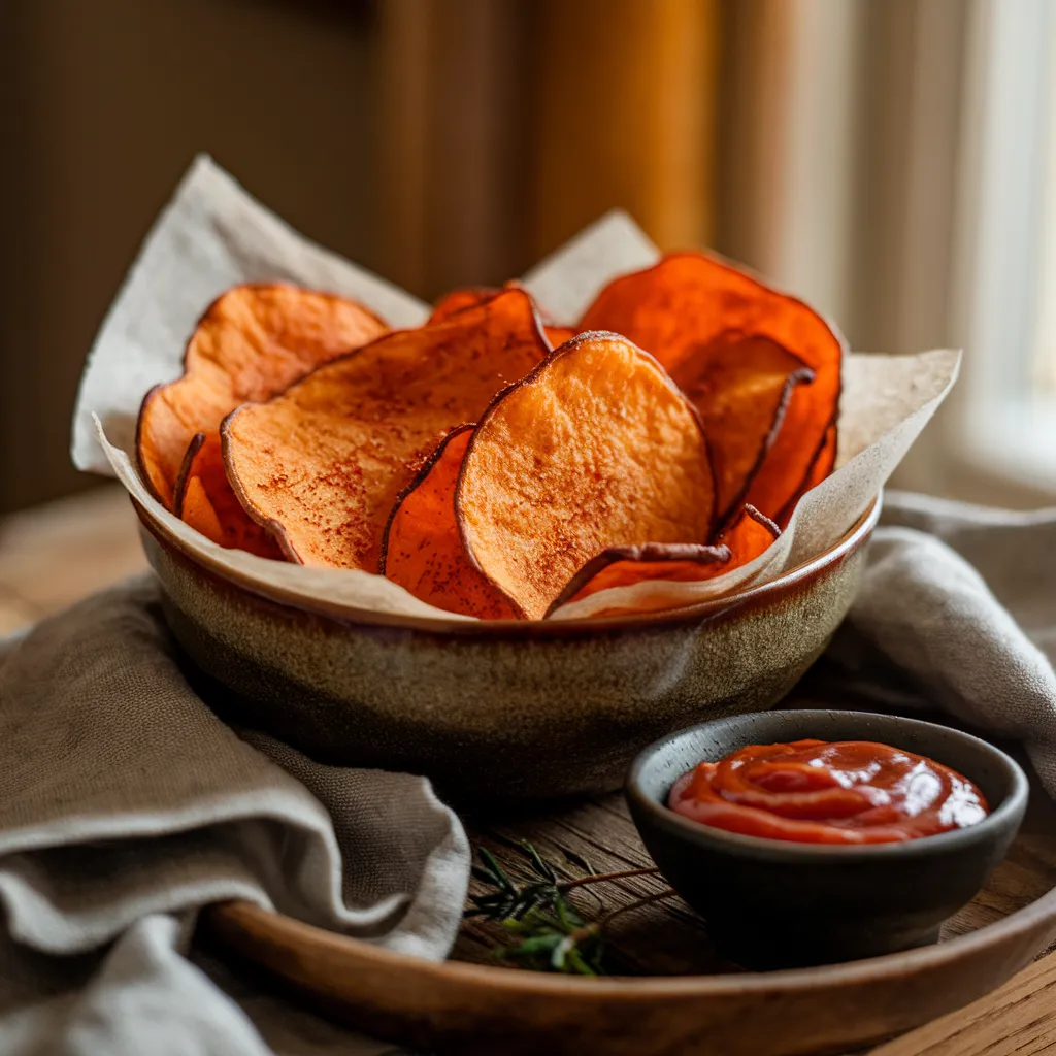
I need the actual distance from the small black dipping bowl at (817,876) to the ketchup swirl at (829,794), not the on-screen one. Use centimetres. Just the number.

2.1

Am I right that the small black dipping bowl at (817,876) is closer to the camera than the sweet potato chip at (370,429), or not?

yes

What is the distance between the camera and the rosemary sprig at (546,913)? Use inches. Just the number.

16.4

